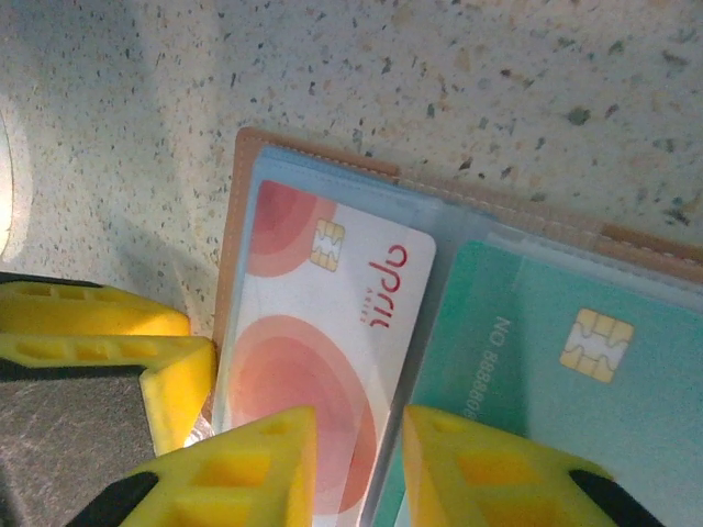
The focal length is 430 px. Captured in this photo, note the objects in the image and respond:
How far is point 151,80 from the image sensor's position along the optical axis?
16.7 cm

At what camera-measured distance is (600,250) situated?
7.7 centimetres

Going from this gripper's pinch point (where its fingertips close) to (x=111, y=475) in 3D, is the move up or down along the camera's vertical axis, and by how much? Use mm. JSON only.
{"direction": "down", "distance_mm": 20}

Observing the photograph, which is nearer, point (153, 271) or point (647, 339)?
point (647, 339)

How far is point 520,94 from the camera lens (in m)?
0.085

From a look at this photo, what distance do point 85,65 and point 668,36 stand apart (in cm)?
22.8

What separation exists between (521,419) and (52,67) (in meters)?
0.273

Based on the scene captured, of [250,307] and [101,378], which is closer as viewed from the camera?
[101,378]

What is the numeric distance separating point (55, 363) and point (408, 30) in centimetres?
11.6

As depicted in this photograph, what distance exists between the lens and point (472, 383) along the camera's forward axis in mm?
85

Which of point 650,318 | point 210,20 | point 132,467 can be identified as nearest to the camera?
point 650,318

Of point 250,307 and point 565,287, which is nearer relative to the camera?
point 565,287

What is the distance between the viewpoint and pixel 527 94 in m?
0.084

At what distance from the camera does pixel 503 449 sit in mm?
70

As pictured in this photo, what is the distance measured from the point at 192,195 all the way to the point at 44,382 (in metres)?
0.080

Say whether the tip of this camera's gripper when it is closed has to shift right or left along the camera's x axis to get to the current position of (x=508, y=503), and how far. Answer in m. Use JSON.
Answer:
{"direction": "right", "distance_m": 0.019}

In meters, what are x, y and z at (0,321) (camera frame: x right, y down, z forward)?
(-0.108, 0.016, 0.130)

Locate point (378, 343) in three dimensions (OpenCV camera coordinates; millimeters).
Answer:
(6, 17, 98)

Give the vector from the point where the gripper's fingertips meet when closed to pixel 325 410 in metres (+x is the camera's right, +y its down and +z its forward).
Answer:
(-0.008, 0.002, 0.016)

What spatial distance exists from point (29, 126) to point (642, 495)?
32.4cm

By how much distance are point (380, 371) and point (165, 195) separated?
11.7 centimetres

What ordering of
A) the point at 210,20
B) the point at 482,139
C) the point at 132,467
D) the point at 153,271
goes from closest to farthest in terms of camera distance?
1. the point at 482,139
2. the point at 132,467
3. the point at 210,20
4. the point at 153,271

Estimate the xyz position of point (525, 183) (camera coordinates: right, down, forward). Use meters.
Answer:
(0.035, -0.017, 0.086)

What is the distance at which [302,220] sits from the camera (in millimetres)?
108

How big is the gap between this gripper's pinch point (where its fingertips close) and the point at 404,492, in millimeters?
20

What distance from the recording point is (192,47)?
5.88 inches

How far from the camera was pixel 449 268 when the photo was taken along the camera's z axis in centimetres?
8.7
